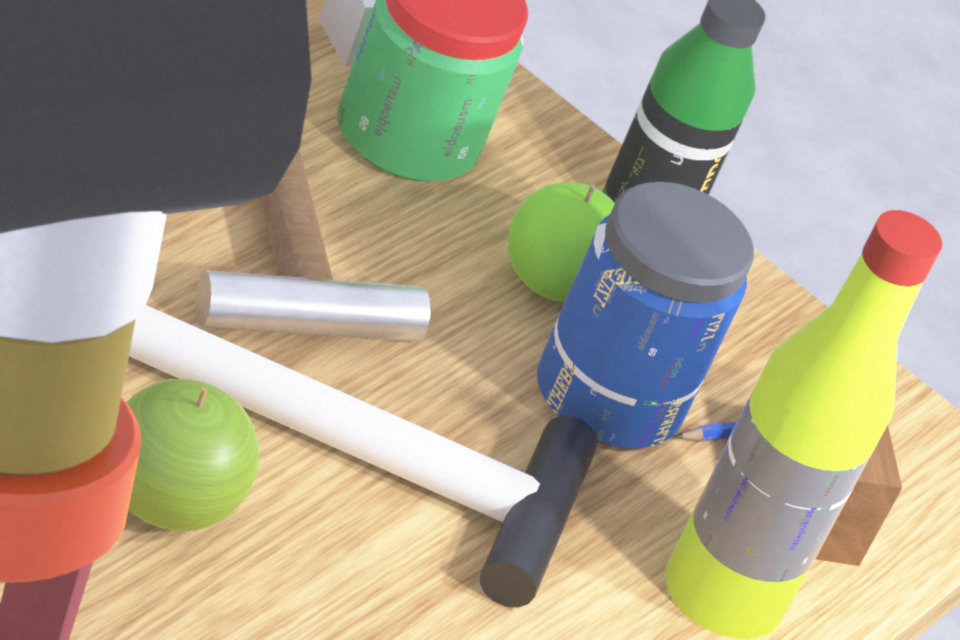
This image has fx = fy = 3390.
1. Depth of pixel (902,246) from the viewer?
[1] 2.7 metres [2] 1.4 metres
[2] 1.4 metres
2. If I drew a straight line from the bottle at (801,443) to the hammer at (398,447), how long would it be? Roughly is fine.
0.2 metres
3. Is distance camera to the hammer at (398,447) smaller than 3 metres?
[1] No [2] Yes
[2] Yes
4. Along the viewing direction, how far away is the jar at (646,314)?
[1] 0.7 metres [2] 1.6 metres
[2] 1.6 metres
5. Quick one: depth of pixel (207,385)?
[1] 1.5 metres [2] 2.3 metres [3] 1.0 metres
[1] 1.5 metres
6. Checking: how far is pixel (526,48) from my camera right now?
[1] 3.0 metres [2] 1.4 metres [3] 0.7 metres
[1] 3.0 metres
